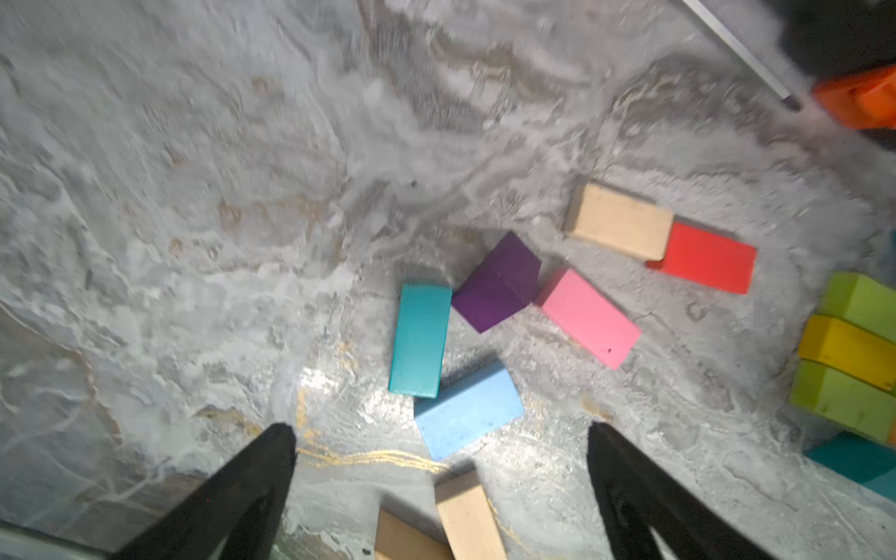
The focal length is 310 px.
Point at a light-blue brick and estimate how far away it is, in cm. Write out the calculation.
Location: (468, 409)
Edges: (420, 434), (514, 383)
Apparent size = √((514 − 420)² + (434 − 383)²) = 107 px
Physical size ≈ 6.1 cm
Depth = focal length × physical size ÷ apparent size = 310 × 6.1 ÷ 107 = 17.7 cm
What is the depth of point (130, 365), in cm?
18.2
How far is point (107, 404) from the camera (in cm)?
18.2
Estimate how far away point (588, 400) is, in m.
0.20
